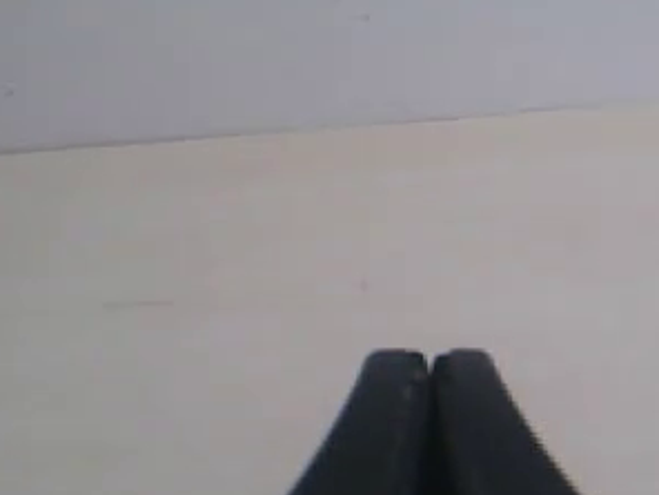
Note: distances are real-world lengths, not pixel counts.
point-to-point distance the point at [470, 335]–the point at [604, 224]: 117 mm
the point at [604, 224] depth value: 610 mm
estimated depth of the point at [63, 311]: 578 mm
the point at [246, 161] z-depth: 665 mm
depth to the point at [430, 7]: 621 mm
